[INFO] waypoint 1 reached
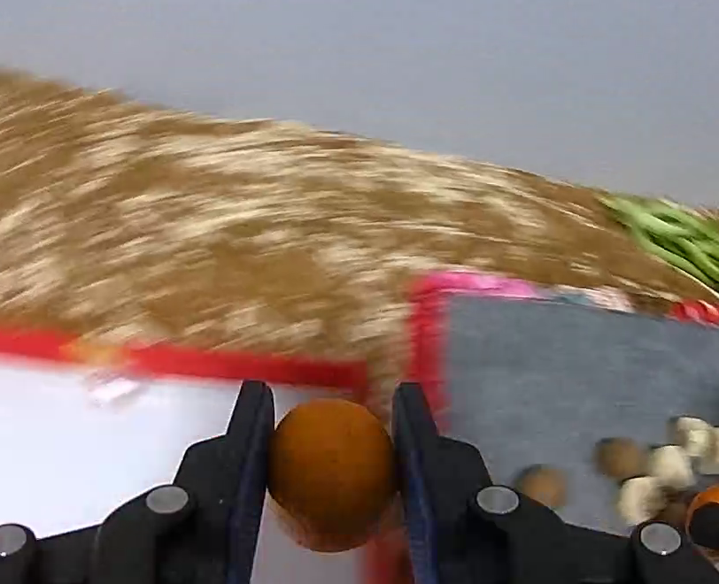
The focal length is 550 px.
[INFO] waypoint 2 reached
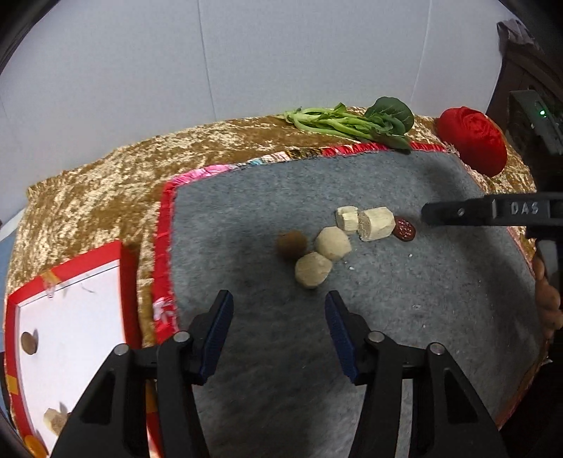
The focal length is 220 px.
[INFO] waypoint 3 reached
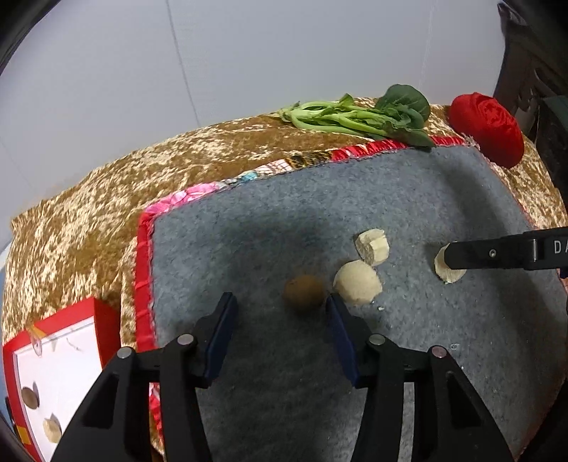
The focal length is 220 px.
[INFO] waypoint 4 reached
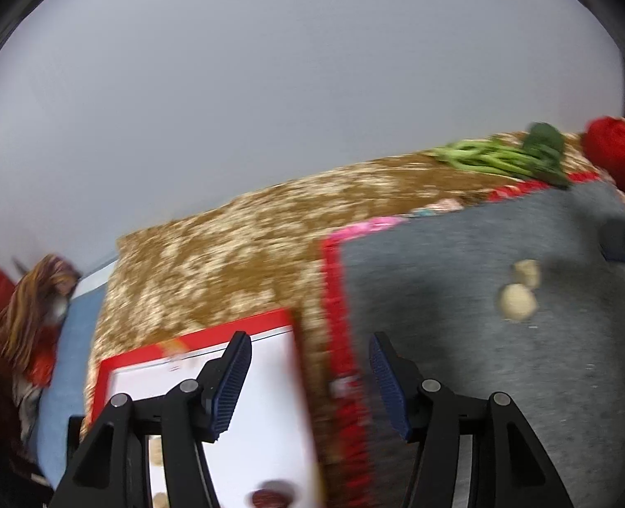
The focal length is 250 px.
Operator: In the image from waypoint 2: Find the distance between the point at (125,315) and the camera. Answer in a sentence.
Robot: Looking through the camera, the point at (125,315) is about 114 millimetres away.
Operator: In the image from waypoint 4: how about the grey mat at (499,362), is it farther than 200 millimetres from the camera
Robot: no
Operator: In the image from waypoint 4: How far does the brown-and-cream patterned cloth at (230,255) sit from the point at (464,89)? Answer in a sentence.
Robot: In the real scene, the point at (464,89) and the brown-and-cream patterned cloth at (230,255) are separated by 364 millimetres, point to point.
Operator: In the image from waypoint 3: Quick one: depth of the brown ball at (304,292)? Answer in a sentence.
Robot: The estimated depth of the brown ball at (304,292) from the camera is 112 millimetres.
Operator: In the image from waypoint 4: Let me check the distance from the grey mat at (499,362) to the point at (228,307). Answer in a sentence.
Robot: Between the grey mat at (499,362) and the point at (228,307), the distance is 230 millimetres.
